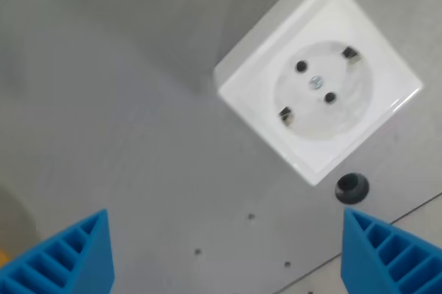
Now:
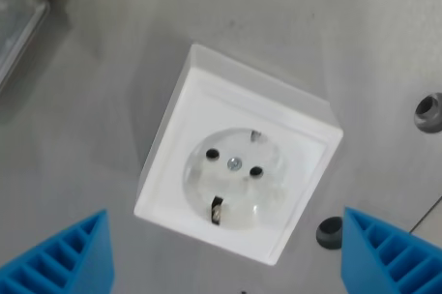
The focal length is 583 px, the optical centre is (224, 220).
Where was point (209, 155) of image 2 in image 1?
[298, 66]
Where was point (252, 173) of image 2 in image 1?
[327, 98]
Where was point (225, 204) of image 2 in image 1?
[294, 115]
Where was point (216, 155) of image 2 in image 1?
[303, 68]
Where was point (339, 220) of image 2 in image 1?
[359, 179]
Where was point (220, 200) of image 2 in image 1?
[289, 111]
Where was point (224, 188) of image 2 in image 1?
[298, 101]
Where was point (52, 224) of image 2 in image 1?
[109, 87]
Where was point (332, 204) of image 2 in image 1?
[363, 160]
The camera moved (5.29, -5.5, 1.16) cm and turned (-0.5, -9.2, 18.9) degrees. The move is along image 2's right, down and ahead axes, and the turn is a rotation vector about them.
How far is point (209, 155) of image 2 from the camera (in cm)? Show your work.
Match in image 1: (298, 66)
Lens distortion: small
With the camera's turn undone = (298, 66) rotated by (0.5, 9.2, -18.9) degrees = (337, 25)
Parallax in y = 25 − 155 = -130 px
Pixels from centre = 25 − 220 = -195 px
Depth = (focal length × move down − pixels from centre × move ahead) ÷ parallax = (583 × (-5.5) − (-195) × 1.16) ÷ (-130) = (-3206.5 − (-226.2)) ÷ (-130) = -2980.3 ÷ (-130) = 22.9 cm
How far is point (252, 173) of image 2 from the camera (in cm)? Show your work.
Match in image 1: (327, 98)
Lens distortion: small
With the camera's turn undone = (327, 98) rotated by (0.5, 9.2, -18.9) degrees = (377, 45)
Parallax in y = 45 − 173 = -128 px
Pixels from centre = 45 − 220 = -175 px
Depth = (focal length × move down − pixels from centre × move ahead) ÷ parallax = (583 × (-5.5) − (-175) × 1.16) ÷ (-128) = (-3206.5 − (-203)) ÷ (-128) = -3003.5 ÷ (-128) = 23.5 cm
